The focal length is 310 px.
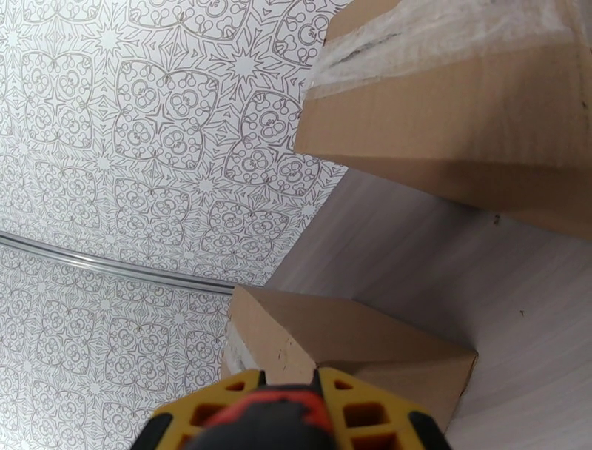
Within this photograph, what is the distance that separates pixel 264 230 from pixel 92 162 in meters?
0.388

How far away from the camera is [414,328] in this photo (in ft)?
0.952

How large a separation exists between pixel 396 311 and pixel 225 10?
0.421 m

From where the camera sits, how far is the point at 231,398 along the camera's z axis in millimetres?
68

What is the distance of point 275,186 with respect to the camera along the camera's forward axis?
1.861 ft

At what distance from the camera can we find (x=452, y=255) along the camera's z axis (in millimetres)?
268

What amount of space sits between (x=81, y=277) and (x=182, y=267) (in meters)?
0.301

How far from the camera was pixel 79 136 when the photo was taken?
17.06 inches

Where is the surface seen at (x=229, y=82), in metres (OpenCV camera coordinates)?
(-0.089, -0.203, 0.398)

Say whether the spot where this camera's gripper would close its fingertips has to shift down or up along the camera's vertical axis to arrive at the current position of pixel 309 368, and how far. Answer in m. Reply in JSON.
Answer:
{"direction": "down", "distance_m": 0.032}

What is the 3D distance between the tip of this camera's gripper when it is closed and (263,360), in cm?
15.7

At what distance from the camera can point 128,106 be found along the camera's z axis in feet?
1.336

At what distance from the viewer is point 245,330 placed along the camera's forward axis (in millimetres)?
299

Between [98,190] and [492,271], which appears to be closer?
[492,271]

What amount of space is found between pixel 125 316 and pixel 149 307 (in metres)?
0.071

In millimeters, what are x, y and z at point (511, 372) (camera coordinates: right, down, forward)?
(172, 115, 171)

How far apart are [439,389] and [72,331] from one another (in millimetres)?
786

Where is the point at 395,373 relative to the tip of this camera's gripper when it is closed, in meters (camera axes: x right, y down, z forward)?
(0.065, 0.047, 0.087)

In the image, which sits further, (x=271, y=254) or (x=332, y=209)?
(x=271, y=254)

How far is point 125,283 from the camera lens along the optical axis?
730 mm

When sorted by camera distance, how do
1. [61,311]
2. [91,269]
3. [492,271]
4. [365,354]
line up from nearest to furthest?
[365,354]
[492,271]
[61,311]
[91,269]

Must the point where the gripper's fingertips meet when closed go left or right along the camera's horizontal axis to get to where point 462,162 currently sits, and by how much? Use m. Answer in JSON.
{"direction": "right", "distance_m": 0.057}

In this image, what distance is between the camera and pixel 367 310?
1.152ft

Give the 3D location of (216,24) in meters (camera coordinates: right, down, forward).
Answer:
(-0.098, -0.259, 0.326)

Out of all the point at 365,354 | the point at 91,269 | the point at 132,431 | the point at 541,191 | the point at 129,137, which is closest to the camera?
the point at 541,191

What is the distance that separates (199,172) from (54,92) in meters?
0.318
